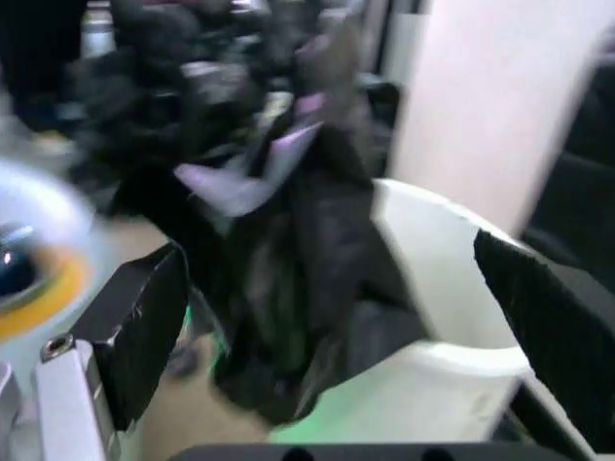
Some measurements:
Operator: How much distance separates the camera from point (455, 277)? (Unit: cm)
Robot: 29.2 cm
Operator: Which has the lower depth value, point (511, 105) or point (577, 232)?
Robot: Point (577, 232)
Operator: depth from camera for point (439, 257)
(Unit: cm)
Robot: 30.7 cm
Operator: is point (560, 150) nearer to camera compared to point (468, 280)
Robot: Nope
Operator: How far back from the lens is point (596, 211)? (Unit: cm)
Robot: 34.7 cm
